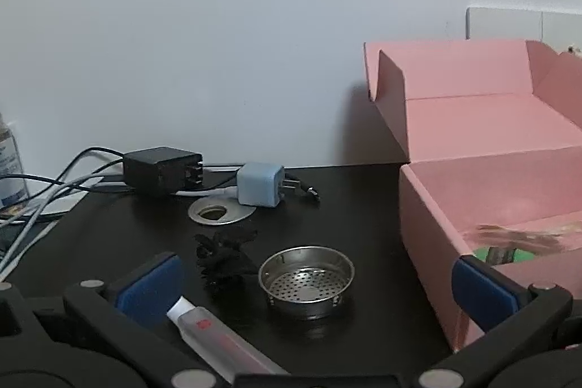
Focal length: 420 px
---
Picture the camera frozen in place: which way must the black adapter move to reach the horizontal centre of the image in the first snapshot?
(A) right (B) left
(A)
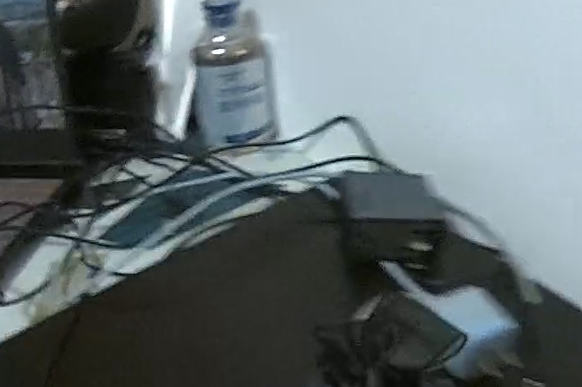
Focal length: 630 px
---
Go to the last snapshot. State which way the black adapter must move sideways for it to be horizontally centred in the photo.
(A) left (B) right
(A)
